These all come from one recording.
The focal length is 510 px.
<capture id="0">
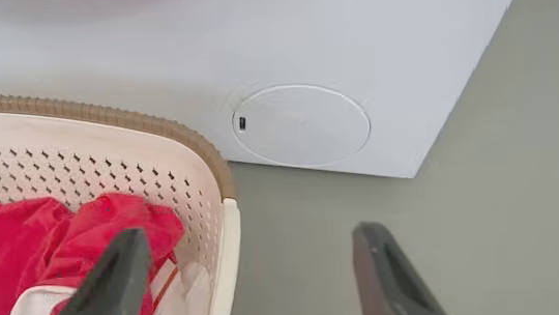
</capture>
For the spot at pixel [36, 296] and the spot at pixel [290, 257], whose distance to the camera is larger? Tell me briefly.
That's the spot at pixel [290, 257].
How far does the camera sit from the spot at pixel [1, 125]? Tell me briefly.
Maybe 0.352 m.
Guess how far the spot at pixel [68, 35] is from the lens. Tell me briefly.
Looks like 0.333 m.
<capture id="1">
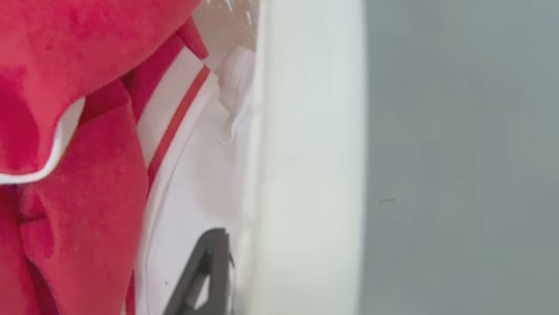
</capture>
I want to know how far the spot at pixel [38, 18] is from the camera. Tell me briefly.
It's about 0.117 m away.
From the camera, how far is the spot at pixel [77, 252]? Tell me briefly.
0.136 m, roughly.
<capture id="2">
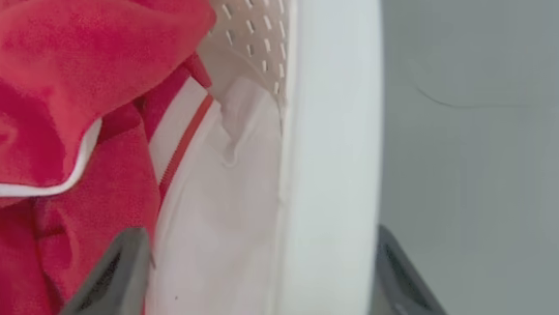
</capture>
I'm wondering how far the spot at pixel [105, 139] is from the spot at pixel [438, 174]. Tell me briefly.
The distance is about 0.126 m.
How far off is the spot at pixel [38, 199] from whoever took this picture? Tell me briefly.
It's 0.145 m away.
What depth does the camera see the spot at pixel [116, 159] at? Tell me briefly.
Estimated at 0.147 m.
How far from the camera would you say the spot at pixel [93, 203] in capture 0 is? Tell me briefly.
Roughly 0.388 m.
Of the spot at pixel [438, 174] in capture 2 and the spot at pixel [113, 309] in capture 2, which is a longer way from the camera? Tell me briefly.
Looks like the spot at pixel [438, 174] in capture 2.
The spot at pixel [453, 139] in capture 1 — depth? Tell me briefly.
0.188 m.
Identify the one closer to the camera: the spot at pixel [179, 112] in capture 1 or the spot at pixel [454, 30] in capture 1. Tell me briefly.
Closer: the spot at pixel [179, 112] in capture 1
